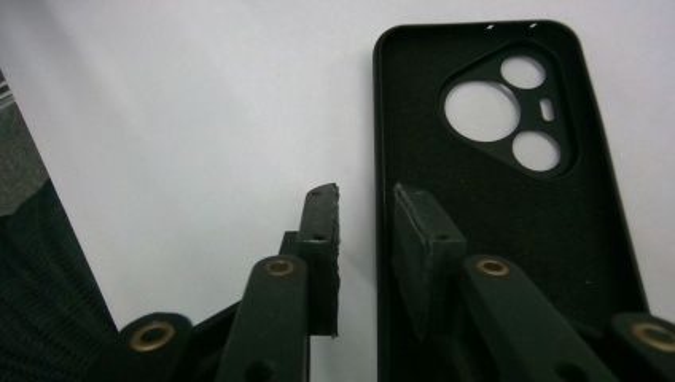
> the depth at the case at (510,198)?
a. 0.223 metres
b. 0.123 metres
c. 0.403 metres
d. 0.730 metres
b
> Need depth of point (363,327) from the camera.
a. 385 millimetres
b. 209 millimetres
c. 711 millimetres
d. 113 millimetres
d
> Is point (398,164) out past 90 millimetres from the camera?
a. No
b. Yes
b
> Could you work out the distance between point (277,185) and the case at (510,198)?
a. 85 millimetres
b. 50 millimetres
a
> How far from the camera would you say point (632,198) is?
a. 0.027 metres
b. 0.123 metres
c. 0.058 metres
b
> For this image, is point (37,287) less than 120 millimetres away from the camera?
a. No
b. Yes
a
